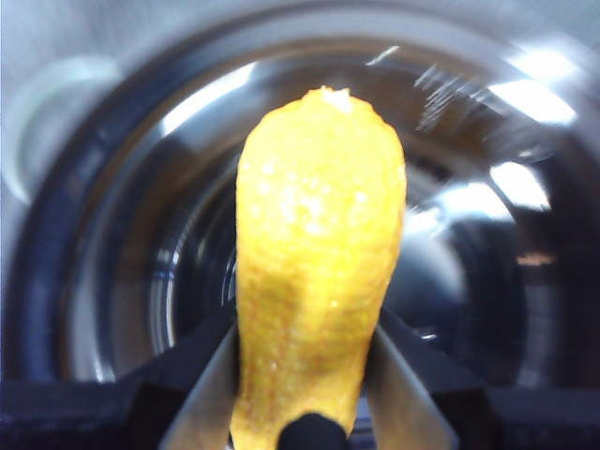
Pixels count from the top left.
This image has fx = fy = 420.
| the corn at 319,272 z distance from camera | 9 cm |
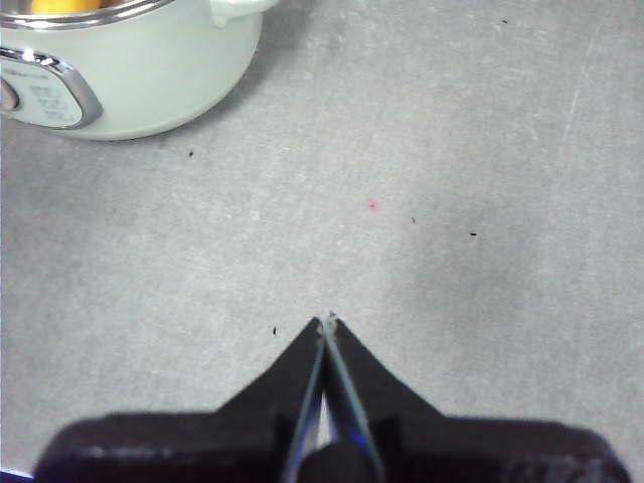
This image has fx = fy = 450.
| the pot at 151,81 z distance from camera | 31 cm |
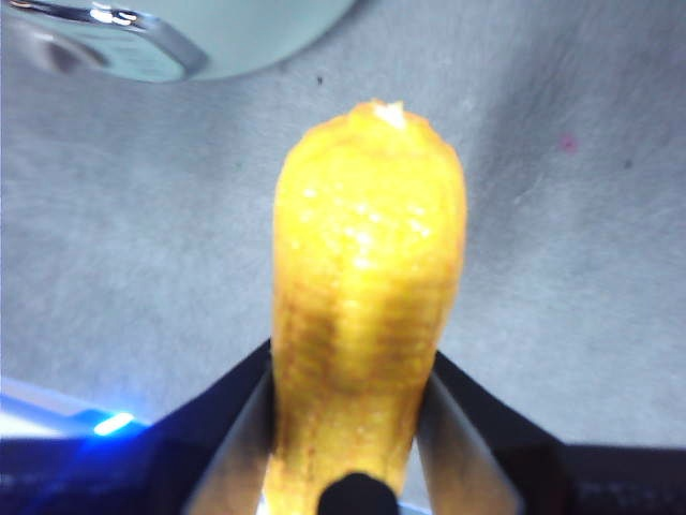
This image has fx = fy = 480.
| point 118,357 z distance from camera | 34 cm |
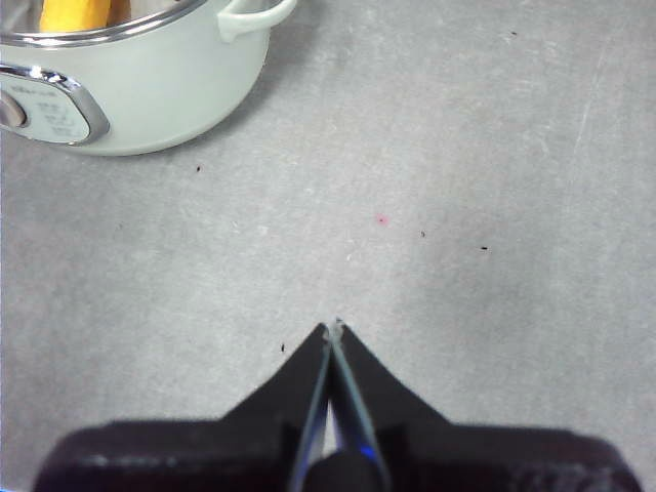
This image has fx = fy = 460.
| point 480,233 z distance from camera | 40 cm |
